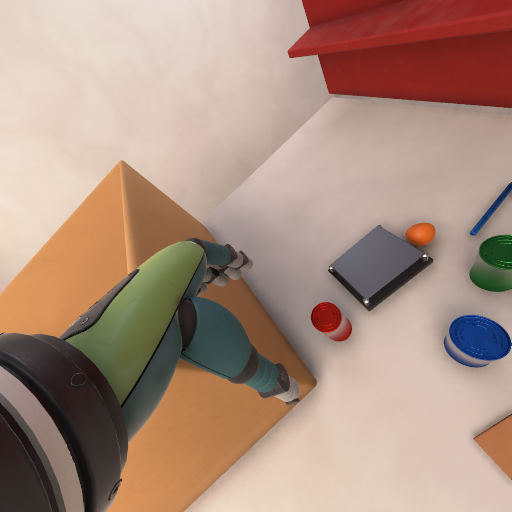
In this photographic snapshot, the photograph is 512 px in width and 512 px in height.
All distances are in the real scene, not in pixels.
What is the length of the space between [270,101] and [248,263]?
2.363 m

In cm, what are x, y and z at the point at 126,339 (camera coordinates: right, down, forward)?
(-4.2, 2.7, 6.9)

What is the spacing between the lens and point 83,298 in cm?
90.8

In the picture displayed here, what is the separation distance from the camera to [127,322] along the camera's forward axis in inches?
2.89

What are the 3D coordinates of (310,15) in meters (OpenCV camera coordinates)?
(0.202, -0.890, 0.786)

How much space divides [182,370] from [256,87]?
2.380 metres

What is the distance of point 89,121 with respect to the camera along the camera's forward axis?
161.6 cm

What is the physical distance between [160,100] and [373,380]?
221.7 cm

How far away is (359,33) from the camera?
0.584 meters

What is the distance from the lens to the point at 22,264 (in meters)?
2.003

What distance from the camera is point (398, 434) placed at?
36.3 cm

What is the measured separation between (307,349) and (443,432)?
251 millimetres

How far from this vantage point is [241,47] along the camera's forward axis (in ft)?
5.646

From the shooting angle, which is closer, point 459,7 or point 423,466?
point 423,466

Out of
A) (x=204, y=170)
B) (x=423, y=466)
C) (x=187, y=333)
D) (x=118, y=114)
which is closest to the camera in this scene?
(x=187, y=333)

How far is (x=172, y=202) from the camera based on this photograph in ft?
2.727

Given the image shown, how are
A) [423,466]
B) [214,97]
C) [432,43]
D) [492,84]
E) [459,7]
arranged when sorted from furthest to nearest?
[214,97] > [432,43] > [492,84] > [459,7] > [423,466]

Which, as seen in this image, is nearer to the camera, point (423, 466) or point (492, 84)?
point (423, 466)

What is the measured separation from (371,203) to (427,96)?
1.332 feet

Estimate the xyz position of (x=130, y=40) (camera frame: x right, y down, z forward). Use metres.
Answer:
(-0.864, -1.484, 1.463)

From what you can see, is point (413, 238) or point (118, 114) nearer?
point (413, 238)

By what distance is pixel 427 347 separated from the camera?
1.296 feet

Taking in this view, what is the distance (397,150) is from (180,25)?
1.860 meters
